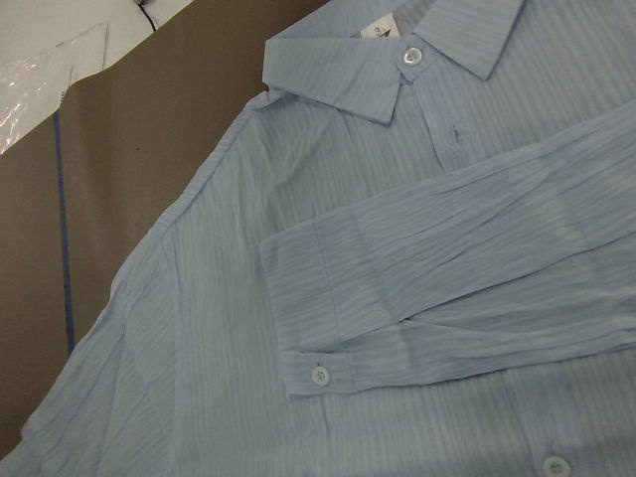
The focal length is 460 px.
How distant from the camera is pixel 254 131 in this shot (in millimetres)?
372

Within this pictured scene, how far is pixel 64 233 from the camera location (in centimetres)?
47.8

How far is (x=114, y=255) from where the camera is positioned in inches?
16.95

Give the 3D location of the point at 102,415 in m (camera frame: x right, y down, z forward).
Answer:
(-0.188, 0.155, 0.398)

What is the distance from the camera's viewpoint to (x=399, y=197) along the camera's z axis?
0.298m

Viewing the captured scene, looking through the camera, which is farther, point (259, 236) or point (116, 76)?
point (116, 76)

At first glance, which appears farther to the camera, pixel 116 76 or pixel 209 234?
pixel 116 76

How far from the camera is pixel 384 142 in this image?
1.025 ft

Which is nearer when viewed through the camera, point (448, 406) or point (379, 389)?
point (448, 406)

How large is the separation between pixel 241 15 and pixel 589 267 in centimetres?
33.9

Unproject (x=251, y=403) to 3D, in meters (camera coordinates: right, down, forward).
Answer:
(-0.047, 0.118, 0.324)

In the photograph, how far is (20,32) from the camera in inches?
33.12

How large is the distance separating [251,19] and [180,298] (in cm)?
24.6

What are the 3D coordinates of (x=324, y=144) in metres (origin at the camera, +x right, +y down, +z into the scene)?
(0.004, -0.068, 0.335)

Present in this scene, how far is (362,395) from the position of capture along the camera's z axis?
0.286m

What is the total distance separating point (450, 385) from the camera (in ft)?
0.856

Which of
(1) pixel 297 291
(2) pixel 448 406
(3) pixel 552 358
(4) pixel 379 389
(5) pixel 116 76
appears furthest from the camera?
(5) pixel 116 76

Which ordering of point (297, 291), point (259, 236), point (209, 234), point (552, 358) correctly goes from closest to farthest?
point (552, 358)
point (297, 291)
point (259, 236)
point (209, 234)

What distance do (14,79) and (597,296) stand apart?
95.1 cm

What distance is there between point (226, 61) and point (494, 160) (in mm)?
253

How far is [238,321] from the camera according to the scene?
345 mm

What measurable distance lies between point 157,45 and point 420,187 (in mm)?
320

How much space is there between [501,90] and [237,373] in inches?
10.25
